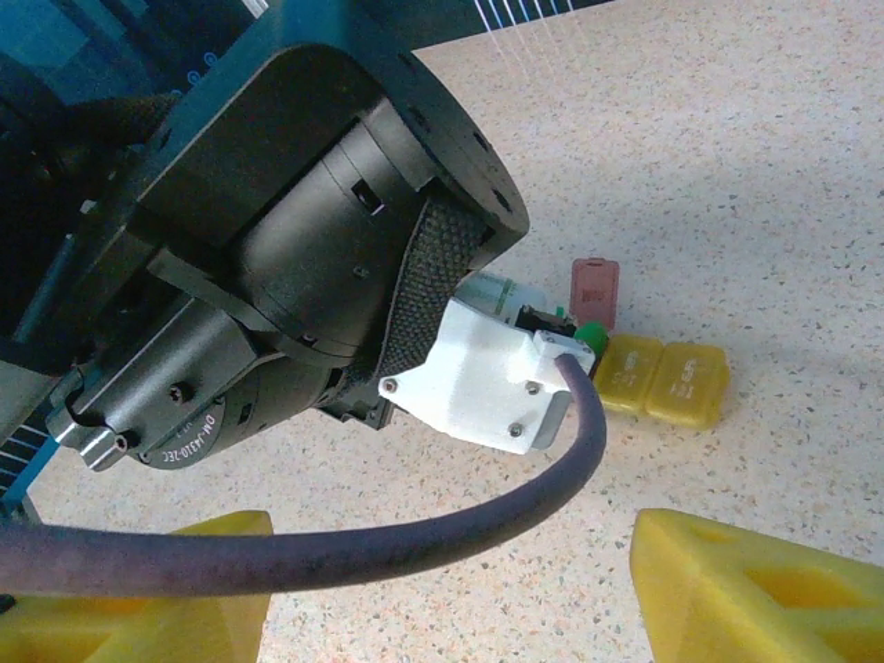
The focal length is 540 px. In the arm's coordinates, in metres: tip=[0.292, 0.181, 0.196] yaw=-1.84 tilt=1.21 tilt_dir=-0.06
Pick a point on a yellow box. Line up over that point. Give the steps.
Yellow box: pixel (692, 379)
Going straight down, the gripper lands at: (452, 537)
Offset right in the image ≈ 0.044 m
Offset up in the image ≈ 0.116 m
Image right, in the arm's axes = (cos(yaw), sin(yaw)) = (cos(-1.84), sin(-1.84)) = (-0.266, -0.964)
Image up, in the arm's axes = (-sin(yaw), cos(yaw)) = (0.964, -0.266)
Move = offset right * image right + offset up * image up = 0.044 * (-0.266, -0.964) + 0.116 * (0.964, -0.266) = (0.100, -0.073) m
Goal = tip + move = (0.292, 0.181) + (0.100, -0.073) = (0.392, 0.108) m
Distance to move = sqrt(0.100^2 + (-0.073)^2) = 0.124 m
Lined up already (within 0.02 m)? 0.124 >= 0.02, so no
